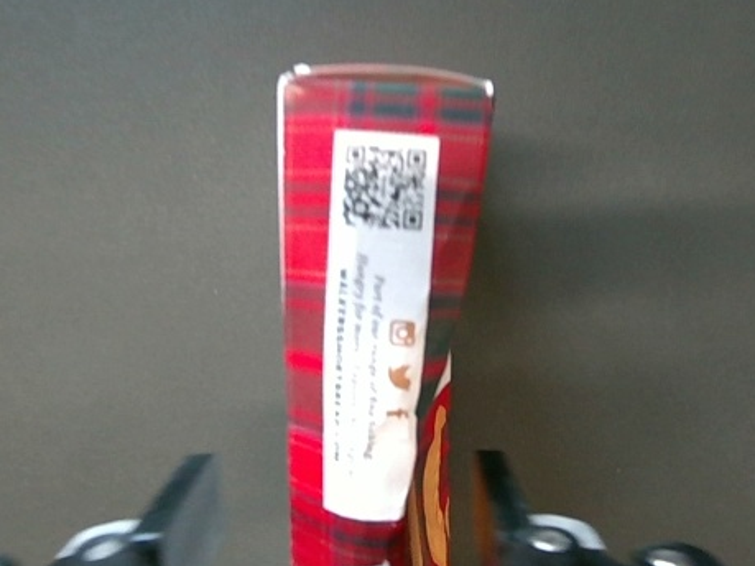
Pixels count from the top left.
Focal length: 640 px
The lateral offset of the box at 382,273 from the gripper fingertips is 1.1 centimeters to the right.
